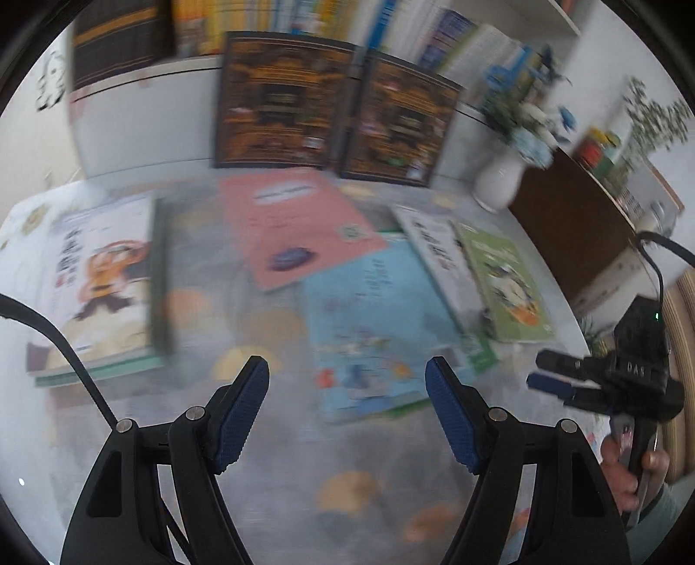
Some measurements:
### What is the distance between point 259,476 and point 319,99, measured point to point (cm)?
47.2

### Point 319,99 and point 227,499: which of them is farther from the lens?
point 319,99

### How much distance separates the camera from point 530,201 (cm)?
53.8

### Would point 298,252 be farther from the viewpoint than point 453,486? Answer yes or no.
yes

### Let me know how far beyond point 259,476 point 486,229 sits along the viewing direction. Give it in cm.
31.0

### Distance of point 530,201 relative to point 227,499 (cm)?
79.8

